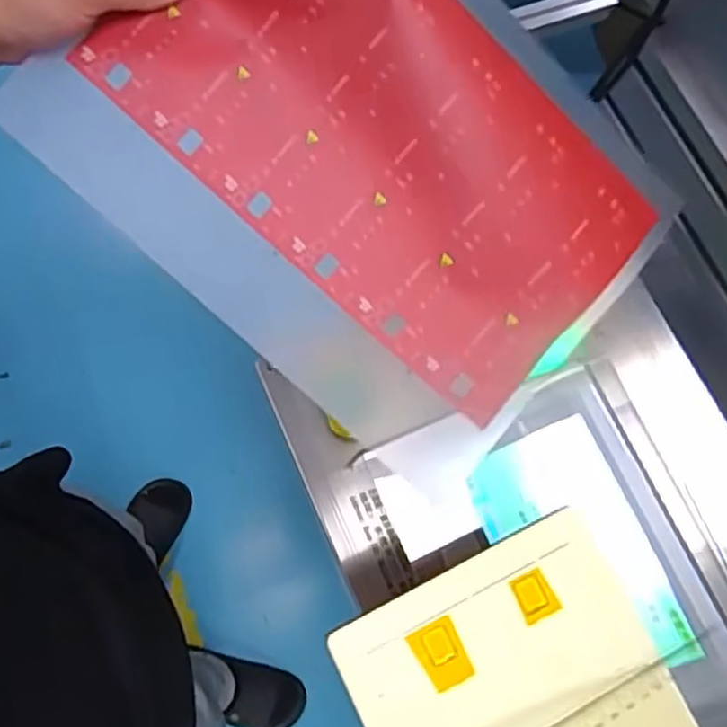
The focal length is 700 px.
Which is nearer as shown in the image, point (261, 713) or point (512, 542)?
point (512, 542)

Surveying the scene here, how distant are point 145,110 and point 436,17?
15.9 centimetres

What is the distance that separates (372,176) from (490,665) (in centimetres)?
25.1

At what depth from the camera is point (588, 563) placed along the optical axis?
0.357 metres

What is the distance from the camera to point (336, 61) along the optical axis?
0.367 meters

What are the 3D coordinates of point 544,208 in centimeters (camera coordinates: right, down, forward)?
(9.6, -8.7, 39.5)

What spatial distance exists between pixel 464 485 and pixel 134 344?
1288 mm

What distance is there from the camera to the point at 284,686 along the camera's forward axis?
4.310ft

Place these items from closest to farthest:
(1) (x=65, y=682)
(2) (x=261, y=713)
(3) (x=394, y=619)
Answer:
1. (3) (x=394, y=619)
2. (1) (x=65, y=682)
3. (2) (x=261, y=713)

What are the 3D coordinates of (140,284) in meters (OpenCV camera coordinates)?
(-0.523, -0.188, 1.576)

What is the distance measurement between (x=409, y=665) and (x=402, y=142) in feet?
0.857

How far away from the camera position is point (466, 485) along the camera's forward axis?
0.483 metres

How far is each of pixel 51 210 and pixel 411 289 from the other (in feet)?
4.402

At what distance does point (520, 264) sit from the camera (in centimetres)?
40.1

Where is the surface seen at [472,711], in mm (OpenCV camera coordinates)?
(47, 156, 336)

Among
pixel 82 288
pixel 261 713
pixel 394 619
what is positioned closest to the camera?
pixel 394 619

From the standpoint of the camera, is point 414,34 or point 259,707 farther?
point 259,707

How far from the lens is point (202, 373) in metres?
1.661

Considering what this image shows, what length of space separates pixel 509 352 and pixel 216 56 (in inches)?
9.00

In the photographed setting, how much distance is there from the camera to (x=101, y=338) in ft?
5.235

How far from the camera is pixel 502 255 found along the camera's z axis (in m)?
0.399

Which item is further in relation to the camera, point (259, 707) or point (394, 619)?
point (259, 707)

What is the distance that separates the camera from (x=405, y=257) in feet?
1.303
